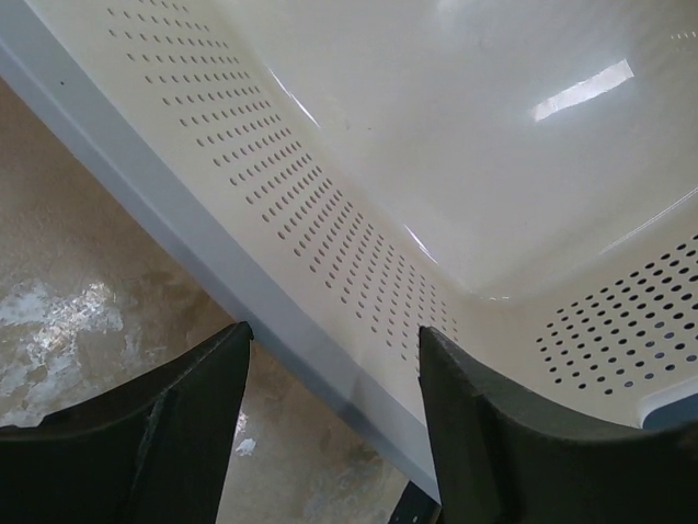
Camera distance of pixel <564, 159> in cm?
=> about 27.1cm
What's the distance to pixel <196, 326> from the camera position in cm?
=> about 24.2cm
Camera distance of pixel <526, 397> in cm?
=> about 8.6cm
Identify the one closer to the camera: pixel <503, 246> or pixel <104, 400>.
=> pixel <104, 400>
Estimate the distance that separates pixel <503, 246> and pixel <59, 157>. Use cm.
=> about 27.6cm
Quick one: depth of pixel <59, 397> in cm?
=> about 20.5cm
How much distance separates the camera from pixel <59, 157> in cm?
=> about 22.8cm
